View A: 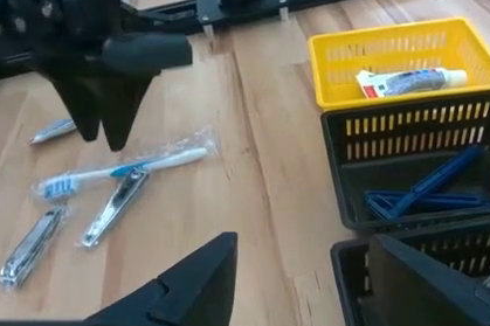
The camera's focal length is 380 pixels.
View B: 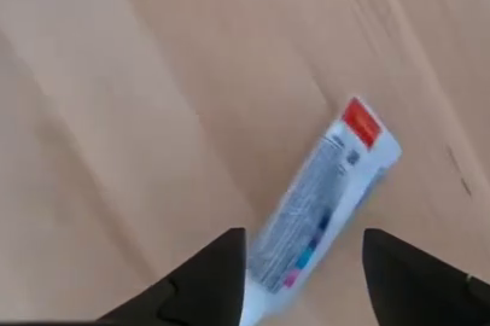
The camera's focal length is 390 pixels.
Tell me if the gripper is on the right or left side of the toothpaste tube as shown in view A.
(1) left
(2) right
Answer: 1
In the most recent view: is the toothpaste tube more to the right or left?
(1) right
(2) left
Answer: 1
